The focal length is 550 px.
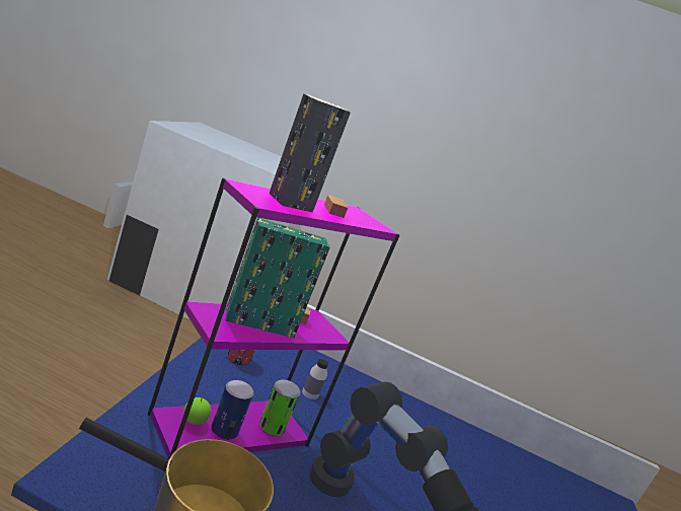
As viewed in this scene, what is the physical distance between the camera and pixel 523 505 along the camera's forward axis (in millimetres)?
1474

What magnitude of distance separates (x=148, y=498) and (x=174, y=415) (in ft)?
0.78

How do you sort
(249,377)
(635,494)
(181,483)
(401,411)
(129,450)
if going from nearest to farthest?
1. (129,450)
2. (181,483)
3. (401,411)
4. (249,377)
5. (635,494)

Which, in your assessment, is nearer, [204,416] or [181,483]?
[181,483]

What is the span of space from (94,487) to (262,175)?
2012 mm

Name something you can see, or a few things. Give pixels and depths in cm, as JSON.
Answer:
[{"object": "box", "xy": [308, 153], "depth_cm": 102.3}, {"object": "can", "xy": [279, 408], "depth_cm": 128.0}, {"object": "bottle", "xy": [315, 379], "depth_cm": 153.5}]

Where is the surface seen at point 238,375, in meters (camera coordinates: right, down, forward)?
(-0.286, 0.337, 1.521)

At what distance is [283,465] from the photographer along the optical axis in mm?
1252

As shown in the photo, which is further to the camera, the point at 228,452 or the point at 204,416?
the point at 204,416

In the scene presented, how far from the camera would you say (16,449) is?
1834mm

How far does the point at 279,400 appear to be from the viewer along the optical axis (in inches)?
50.22

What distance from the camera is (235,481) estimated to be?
3.590ft

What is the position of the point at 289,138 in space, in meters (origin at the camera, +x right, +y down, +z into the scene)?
(-0.100, -0.228, 1.059)

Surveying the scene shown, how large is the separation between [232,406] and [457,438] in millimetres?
781

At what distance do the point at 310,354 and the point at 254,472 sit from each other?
0.74 metres

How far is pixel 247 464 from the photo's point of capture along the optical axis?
107.9 cm

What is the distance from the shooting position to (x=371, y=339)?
1.79m

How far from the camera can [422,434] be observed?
3.770 ft
